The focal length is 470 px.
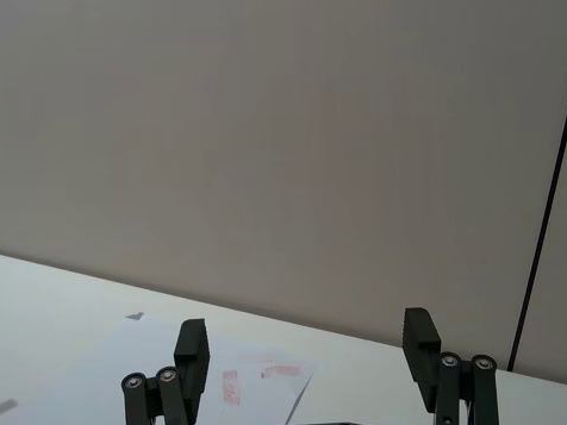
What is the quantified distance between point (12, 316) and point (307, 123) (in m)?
0.357

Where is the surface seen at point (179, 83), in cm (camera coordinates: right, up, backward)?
(-10.3, 12.8, -46.4)

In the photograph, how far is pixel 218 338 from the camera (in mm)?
464

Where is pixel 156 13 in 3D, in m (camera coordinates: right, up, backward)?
(-0.122, 0.191, -0.449)

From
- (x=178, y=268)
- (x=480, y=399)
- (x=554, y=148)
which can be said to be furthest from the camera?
(x=178, y=268)

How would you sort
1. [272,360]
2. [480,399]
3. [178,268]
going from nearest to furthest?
[480,399]
[272,360]
[178,268]

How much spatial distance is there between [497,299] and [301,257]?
193 millimetres

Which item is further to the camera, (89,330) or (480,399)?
(89,330)

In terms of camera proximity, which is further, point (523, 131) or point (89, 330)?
point (89, 330)

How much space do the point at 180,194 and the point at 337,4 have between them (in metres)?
0.248

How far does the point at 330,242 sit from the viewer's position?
1.542ft

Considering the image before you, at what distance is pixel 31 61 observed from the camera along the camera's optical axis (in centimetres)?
50.4

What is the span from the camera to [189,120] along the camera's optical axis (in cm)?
47.4

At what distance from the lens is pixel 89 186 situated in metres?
0.536

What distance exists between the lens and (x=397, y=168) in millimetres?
426

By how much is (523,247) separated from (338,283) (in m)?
0.178

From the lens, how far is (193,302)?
0.519 meters

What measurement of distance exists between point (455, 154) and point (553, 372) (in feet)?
0.772

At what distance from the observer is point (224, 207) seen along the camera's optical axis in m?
0.494

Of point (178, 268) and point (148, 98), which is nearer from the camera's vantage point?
point (148, 98)

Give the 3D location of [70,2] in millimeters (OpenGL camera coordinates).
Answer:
(-214, 211, -471)

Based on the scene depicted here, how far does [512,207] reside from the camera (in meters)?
0.408

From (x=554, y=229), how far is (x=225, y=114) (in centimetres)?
31.9
